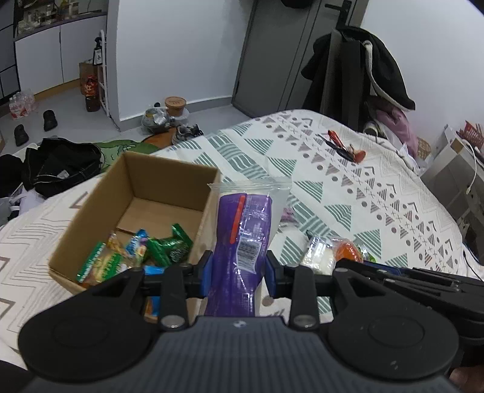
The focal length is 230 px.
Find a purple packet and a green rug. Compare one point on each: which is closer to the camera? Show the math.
Purple packet: at (244, 214), depth ≈ 14.4 cm
Green rug: at (111, 149), depth ≈ 112.7 cm
Compare the depths: 14.4 < 112.7
Answer: purple packet
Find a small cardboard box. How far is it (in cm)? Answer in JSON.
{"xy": [150, 193], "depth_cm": 35.1}
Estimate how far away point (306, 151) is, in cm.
55.6
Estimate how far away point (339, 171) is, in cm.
52.6
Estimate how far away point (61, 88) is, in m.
1.53
